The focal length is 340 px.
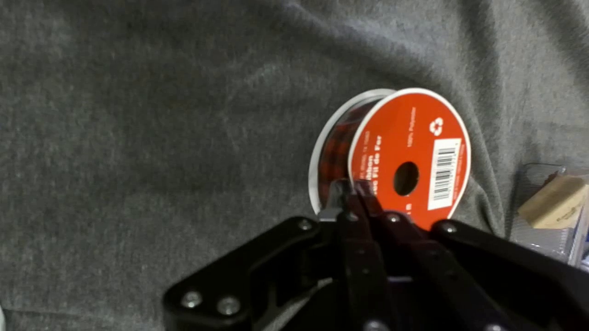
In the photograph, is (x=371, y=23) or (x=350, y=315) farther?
(x=371, y=23)

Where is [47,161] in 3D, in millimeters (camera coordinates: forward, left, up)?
(131, 96, 2)

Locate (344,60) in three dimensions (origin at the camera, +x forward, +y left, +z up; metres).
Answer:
(0.184, -0.027, 0.058)

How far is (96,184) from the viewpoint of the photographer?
14.0 centimetres

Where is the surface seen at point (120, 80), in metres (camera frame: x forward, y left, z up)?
(0.137, 0.071, 0.035)

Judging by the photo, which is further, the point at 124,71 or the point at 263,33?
the point at 263,33

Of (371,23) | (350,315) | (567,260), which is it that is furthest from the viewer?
(567,260)

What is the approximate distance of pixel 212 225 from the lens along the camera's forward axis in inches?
6.56

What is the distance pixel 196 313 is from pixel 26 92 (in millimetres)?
107

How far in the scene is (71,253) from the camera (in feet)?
0.46

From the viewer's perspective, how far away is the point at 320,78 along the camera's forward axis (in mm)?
179

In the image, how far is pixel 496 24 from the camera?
23.3 centimetres

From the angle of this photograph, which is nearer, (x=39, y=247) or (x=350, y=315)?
(x=350, y=315)

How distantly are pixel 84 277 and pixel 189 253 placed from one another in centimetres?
4.4

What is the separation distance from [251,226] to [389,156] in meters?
0.08

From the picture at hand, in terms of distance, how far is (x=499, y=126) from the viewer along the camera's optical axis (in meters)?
0.25

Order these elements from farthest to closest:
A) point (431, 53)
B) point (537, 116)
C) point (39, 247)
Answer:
point (537, 116) → point (431, 53) → point (39, 247)

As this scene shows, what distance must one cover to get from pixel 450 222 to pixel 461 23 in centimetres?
15.7

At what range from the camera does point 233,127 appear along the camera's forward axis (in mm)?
162

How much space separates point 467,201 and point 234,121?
191mm

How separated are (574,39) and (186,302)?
34.7cm

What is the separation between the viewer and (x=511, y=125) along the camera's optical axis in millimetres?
268

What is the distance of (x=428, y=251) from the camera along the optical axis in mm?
100
